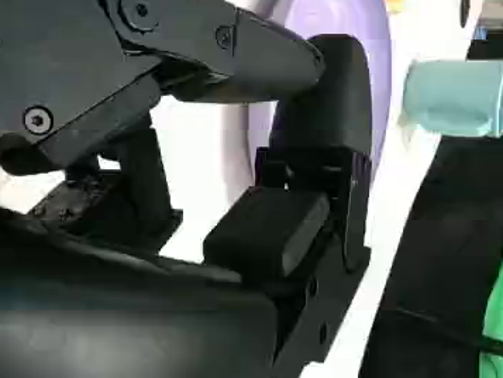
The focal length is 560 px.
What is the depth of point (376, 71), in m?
0.43
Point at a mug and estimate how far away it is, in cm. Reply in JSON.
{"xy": [458, 98], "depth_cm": 53.8}
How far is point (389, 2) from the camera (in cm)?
45.3
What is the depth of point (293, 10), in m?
0.33
